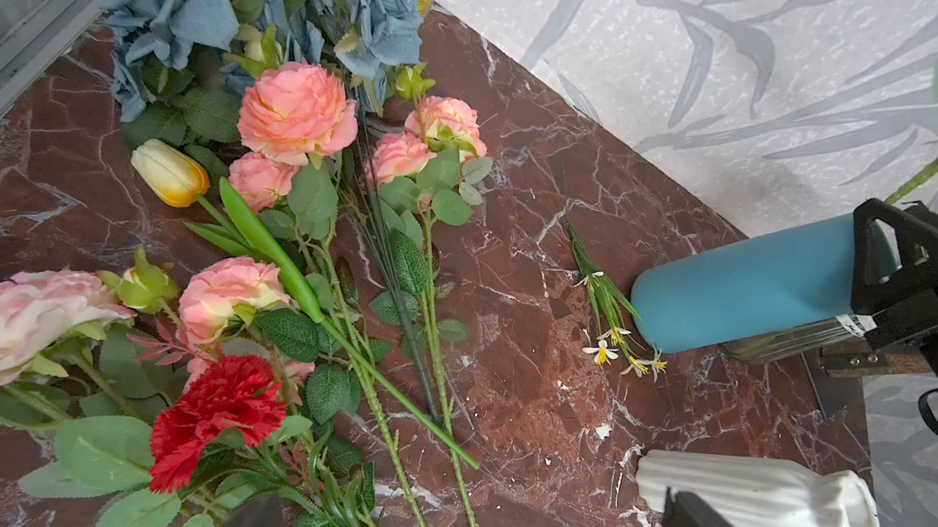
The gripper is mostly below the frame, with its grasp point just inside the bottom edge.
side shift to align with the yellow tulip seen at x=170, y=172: Left: 202 mm.
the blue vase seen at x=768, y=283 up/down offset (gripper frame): Down: 66 mm.
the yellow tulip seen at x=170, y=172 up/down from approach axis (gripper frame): Up: 34 mm.
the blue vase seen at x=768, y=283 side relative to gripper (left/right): Right.
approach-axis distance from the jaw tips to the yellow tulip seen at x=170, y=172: 207 mm.
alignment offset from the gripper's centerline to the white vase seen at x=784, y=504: Right: 241 mm, down: 188 mm.
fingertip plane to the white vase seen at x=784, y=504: 140 mm.
